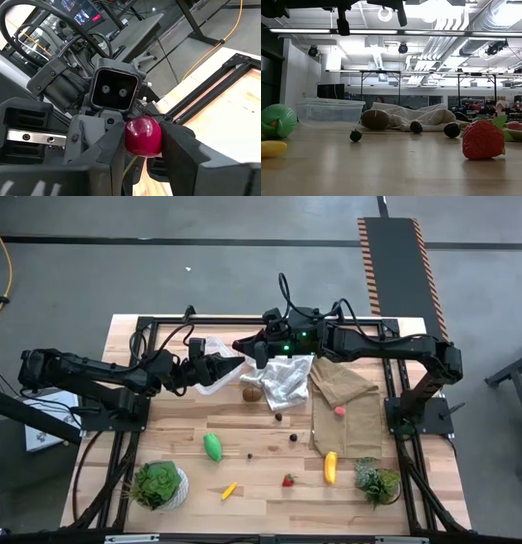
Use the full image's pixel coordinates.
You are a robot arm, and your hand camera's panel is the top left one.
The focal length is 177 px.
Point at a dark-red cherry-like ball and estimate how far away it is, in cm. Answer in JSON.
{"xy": [142, 135], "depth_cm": 9.8}
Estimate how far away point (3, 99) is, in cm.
280.1
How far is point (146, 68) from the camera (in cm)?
303.8
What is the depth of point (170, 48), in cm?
291.8
